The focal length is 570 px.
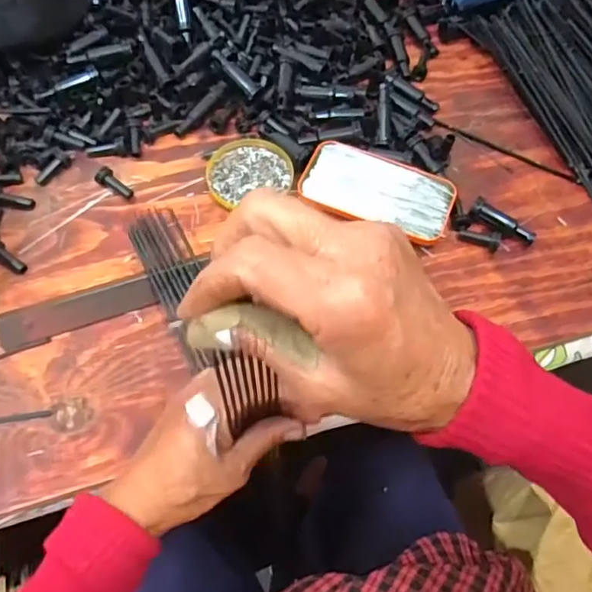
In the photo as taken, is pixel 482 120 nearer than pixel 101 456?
No

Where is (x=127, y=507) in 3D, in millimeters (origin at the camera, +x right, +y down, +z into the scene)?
(-101, 127, 354)

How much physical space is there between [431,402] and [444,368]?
15mm

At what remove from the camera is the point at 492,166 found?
1.920 feet

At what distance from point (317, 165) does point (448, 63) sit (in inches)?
9.26

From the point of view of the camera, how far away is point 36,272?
51.5cm

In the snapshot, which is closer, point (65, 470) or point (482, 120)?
point (65, 470)

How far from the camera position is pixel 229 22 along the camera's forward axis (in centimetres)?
64.1

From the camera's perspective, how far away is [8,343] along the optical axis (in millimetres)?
475

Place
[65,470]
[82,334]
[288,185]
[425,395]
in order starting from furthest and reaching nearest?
[288,185]
[82,334]
[65,470]
[425,395]

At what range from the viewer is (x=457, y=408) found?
235 millimetres

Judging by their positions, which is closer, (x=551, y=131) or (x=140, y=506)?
(x=140, y=506)

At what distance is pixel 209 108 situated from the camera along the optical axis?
1.937ft

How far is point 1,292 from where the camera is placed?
1.663 feet

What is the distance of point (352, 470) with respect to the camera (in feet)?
2.321

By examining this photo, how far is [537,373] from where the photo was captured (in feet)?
0.864

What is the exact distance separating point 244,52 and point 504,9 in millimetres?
319

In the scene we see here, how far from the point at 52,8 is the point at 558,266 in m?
0.594

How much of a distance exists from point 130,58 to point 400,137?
29.9 centimetres

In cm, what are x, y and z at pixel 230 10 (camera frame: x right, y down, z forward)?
(-7.6, -33.1, 64.2)

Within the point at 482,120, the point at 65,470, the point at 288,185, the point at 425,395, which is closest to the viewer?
the point at 425,395

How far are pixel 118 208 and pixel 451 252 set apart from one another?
1.050 feet

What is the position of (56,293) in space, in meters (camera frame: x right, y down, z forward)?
(-0.210, -0.003, 0.508)
